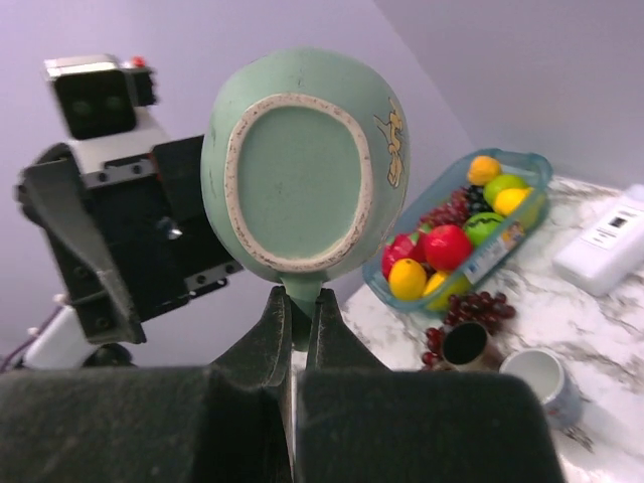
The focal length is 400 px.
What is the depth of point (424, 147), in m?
0.888
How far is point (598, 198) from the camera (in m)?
0.639
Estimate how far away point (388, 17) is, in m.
0.776
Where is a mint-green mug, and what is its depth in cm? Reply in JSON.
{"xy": [305, 155], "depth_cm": 11.2}
